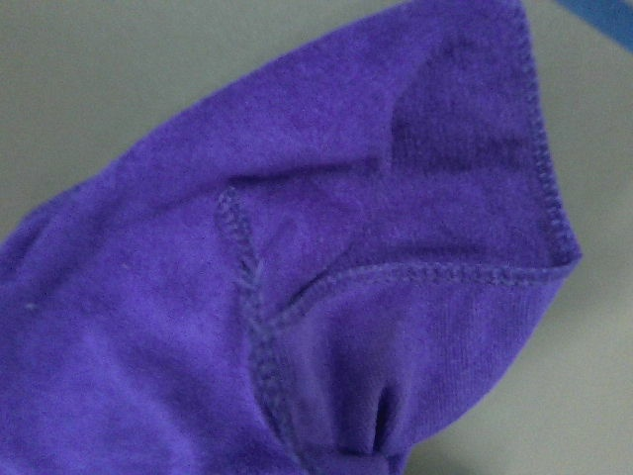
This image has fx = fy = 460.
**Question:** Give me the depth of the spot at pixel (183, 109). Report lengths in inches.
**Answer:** 5.6

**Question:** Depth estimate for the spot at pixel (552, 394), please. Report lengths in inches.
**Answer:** 6.8

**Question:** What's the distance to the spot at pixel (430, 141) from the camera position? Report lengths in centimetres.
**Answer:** 15.1

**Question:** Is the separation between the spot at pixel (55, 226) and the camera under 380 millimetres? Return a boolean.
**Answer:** True

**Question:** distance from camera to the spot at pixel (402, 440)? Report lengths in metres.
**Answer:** 0.166

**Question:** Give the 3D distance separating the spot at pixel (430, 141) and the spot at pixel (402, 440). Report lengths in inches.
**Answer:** 4.2

